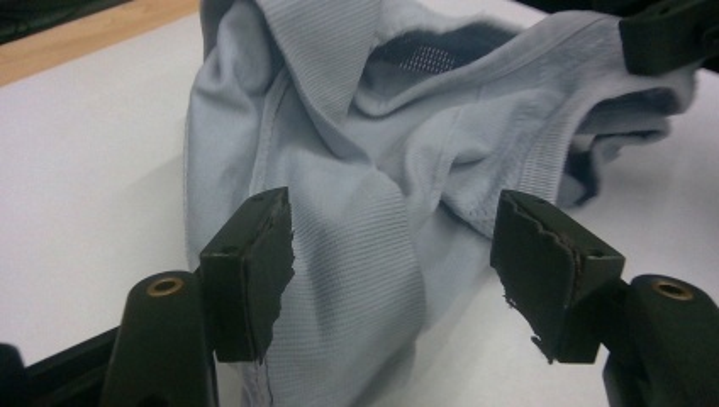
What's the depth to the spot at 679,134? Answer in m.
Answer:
0.250 metres from the camera.
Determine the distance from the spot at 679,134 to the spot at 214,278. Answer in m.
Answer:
I'd say 0.311 metres.
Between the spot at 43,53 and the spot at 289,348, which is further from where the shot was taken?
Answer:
The more distant is the spot at 43,53.
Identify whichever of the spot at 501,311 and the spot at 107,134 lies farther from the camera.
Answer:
the spot at 107,134
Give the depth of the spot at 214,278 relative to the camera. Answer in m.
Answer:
It's 0.071 metres away.
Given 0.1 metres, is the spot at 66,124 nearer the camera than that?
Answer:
no
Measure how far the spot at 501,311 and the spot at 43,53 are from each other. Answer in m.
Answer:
Around 0.389 metres.
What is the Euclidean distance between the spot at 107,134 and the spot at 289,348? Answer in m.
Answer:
That's roughly 0.198 metres.
